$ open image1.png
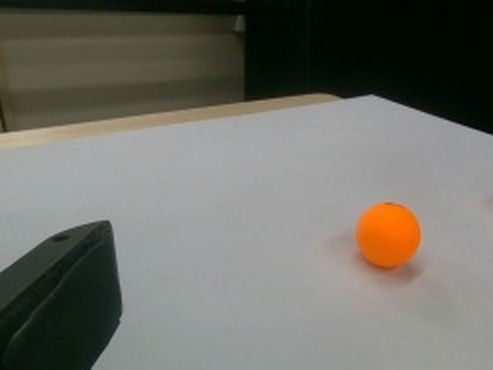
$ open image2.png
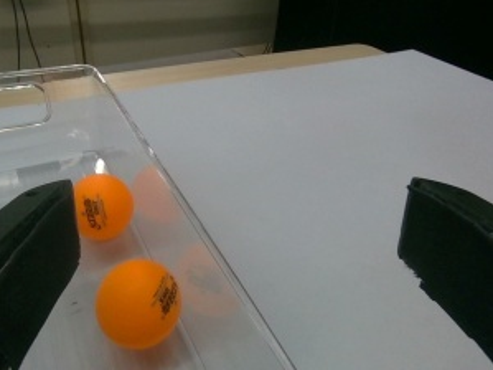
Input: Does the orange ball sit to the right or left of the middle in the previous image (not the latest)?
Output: Right
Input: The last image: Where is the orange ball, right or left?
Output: Left
